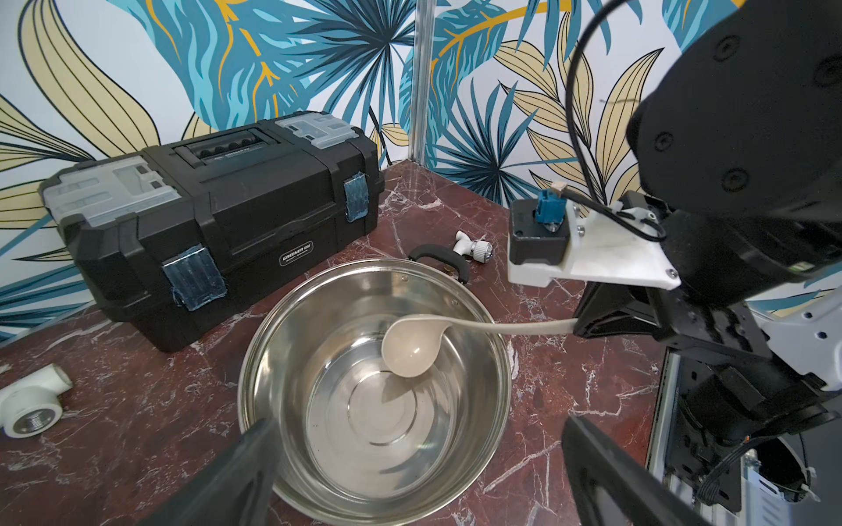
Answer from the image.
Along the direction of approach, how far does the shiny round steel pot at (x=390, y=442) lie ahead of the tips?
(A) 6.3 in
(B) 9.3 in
(A)
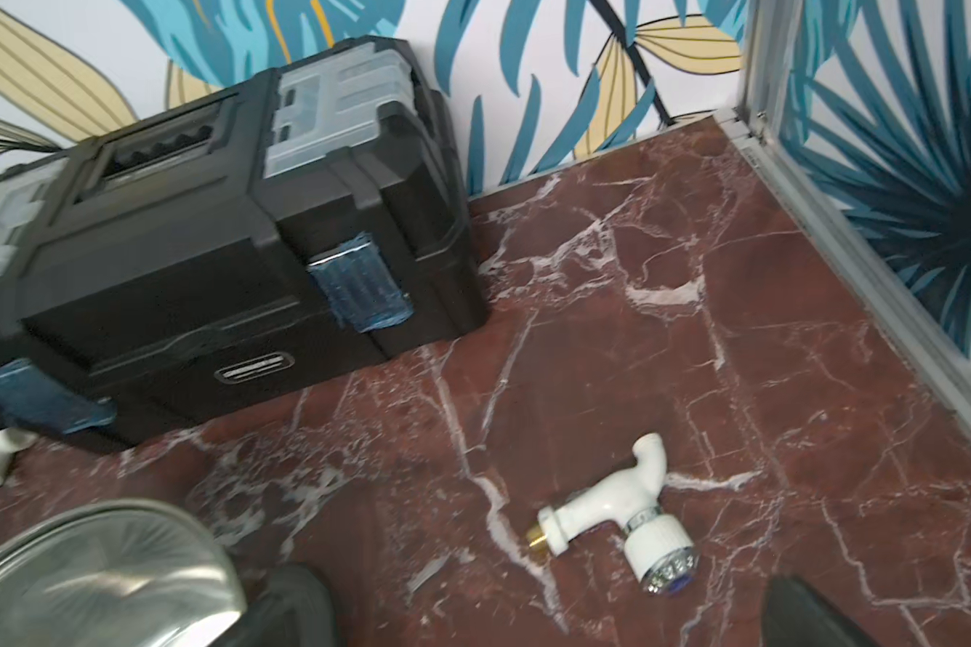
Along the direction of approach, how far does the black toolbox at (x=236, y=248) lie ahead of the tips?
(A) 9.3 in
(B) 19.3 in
(A)
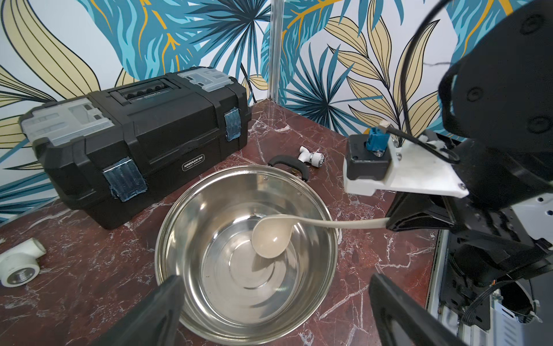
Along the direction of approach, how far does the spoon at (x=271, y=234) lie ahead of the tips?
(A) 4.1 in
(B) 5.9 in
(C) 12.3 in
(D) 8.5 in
(D)
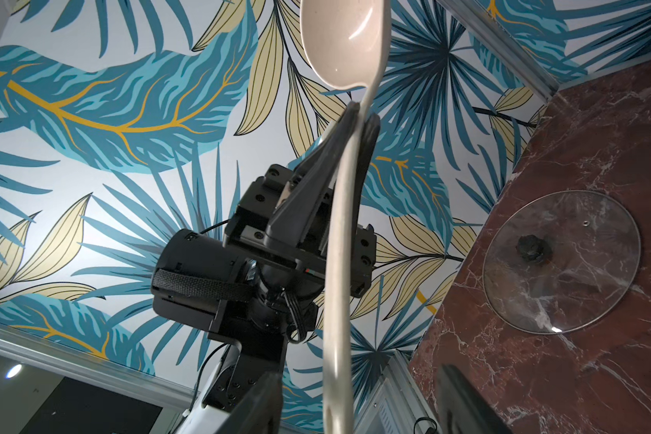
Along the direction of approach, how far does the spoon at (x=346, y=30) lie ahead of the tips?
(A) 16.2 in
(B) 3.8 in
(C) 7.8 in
(C)
